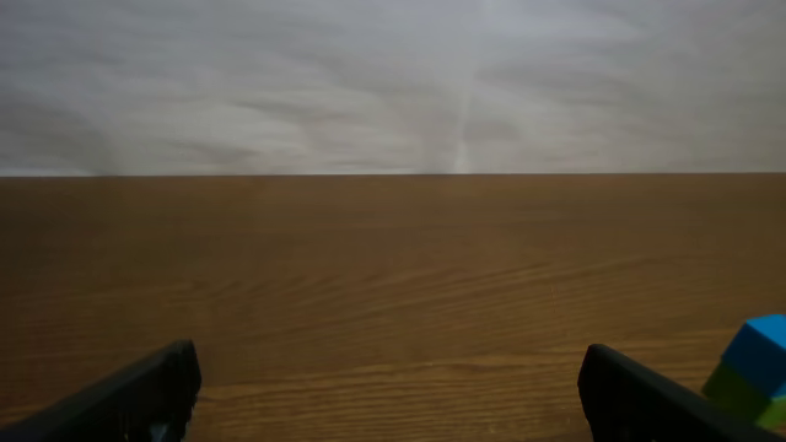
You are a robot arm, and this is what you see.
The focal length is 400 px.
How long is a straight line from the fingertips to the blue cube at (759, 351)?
Distance is 23.5 centimeters.
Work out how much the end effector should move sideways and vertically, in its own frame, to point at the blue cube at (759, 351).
You'd move 19.5 centimeters right and 8.3 centimeters down.
